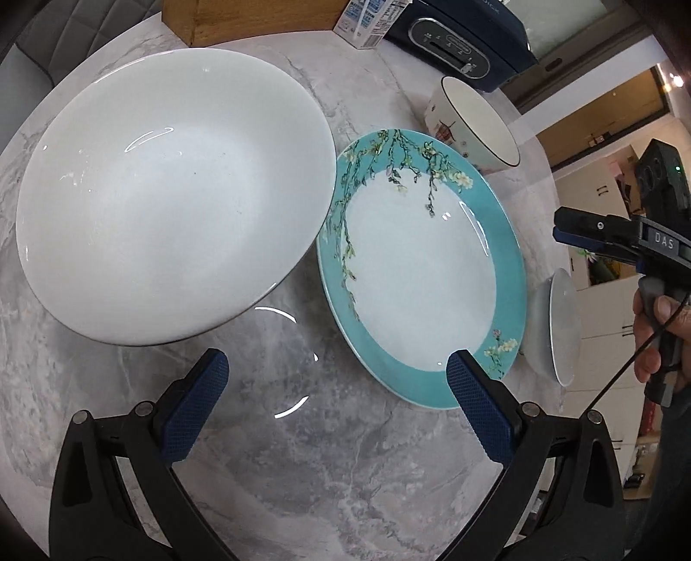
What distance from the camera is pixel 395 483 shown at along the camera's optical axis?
0.161m

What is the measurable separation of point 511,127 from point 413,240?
1.317 ft

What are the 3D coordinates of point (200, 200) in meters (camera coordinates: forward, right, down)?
(0.130, -0.077, -0.043)

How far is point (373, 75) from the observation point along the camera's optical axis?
0.222m

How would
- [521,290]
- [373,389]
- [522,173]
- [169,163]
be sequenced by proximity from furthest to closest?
[522,173] → [521,290] → [373,389] → [169,163]

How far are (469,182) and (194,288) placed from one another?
25.6 centimetres

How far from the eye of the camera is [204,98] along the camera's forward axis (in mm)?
142

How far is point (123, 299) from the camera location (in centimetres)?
10.1

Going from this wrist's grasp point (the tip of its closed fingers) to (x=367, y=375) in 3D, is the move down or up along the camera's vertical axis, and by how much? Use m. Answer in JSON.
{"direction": "down", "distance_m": 0.033}

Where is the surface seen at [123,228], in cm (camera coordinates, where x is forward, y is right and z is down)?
(10.9, -11.6, -2.6)

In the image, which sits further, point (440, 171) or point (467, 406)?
point (440, 171)

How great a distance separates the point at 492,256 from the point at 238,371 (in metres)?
0.253

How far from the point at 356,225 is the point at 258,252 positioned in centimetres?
8.2

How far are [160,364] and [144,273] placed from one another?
58 millimetres

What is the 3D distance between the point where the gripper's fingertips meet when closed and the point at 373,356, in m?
0.034

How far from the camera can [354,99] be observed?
198mm

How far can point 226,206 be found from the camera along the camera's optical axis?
13.6 centimetres

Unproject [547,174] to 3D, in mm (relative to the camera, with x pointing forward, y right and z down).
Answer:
(407, 444, -218)

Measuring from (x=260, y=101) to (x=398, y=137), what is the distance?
0.384 feet

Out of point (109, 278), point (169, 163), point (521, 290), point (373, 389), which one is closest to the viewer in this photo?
point (109, 278)

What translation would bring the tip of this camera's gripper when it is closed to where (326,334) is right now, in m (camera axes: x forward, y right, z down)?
(0.042, -0.008, 0.002)

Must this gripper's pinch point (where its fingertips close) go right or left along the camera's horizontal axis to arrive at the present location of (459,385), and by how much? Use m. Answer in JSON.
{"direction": "right", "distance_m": 0.049}

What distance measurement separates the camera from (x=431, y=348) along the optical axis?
193 mm

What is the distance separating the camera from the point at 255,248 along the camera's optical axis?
0.136 m

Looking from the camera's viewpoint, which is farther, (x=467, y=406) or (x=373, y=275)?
(x=373, y=275)

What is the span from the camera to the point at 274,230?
14.0 centimetres

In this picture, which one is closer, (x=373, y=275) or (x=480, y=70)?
(x=373, y=275)
